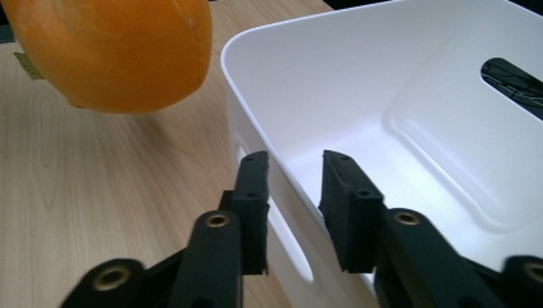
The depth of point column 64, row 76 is 0.17m.
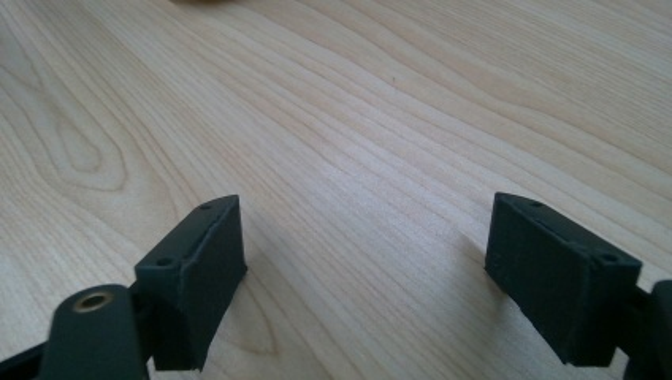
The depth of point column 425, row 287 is 0.10m.
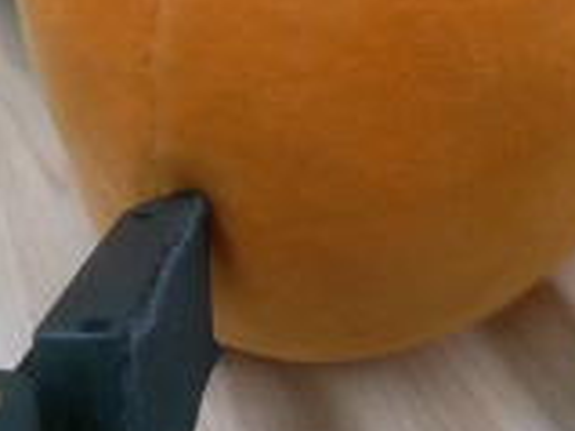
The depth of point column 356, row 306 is 0.12m.
